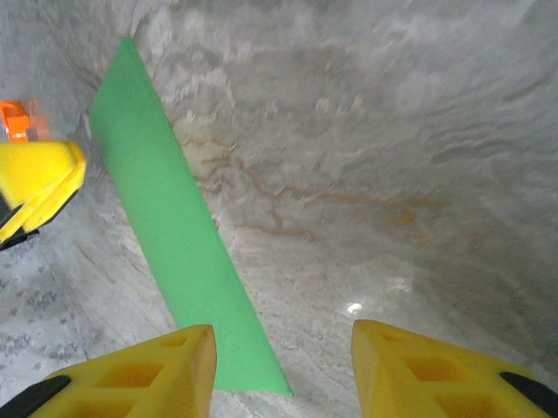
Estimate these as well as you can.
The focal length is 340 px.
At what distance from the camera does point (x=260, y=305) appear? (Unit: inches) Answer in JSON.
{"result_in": 6.2}

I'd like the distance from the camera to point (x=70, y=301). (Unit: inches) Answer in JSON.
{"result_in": 24.0}

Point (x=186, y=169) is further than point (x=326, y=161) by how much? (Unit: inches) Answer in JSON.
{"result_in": 2.5}

